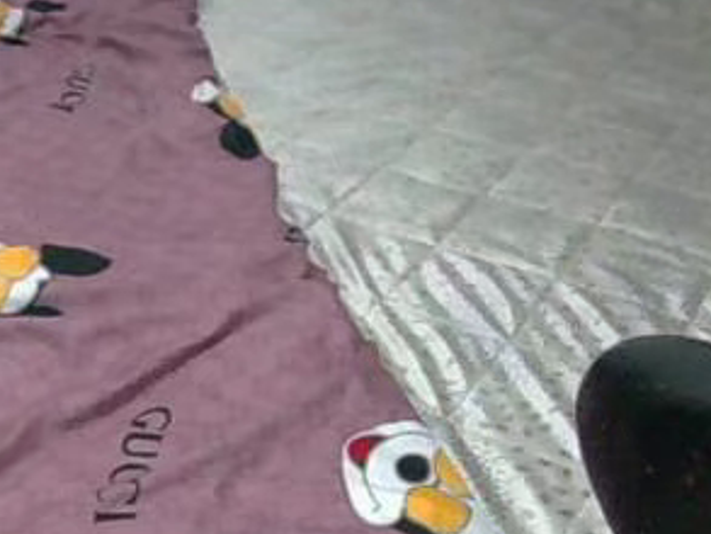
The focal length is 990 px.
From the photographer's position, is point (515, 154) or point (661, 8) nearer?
point (515, 154)

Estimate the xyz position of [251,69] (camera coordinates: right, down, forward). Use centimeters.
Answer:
(-11.2, -20.6, 103.7)

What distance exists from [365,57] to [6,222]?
49.7 cm

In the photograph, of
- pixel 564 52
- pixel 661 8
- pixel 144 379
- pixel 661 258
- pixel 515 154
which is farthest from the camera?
pixel 661 8

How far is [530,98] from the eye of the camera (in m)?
1.020

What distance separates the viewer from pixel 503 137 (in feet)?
3.104

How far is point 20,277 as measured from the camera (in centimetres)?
65.0

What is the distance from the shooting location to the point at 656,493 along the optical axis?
91mm

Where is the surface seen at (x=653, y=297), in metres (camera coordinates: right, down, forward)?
(0.210, 0.023, 0.741)

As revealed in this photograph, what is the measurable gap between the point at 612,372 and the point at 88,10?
102.8 cm

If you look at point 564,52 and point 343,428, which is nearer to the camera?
point 343,428

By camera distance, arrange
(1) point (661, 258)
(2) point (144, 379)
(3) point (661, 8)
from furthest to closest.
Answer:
1. (3) point (661, 8)
2. (1) point (661, 258)
3. (2) point (144, 379)

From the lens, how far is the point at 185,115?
2.785ft

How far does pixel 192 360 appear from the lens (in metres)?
0.592

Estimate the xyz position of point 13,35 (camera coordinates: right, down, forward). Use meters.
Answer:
(-0.354, -0.241, 0.993)

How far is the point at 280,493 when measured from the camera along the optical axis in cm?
51.2

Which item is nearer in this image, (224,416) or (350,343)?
(224,416)

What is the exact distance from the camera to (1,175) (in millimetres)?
767

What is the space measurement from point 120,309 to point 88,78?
364mm

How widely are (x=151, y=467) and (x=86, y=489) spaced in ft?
0.123

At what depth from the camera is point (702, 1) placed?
4.344 feet

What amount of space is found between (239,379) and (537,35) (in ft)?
2.402

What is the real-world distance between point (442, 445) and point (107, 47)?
23.30 inches
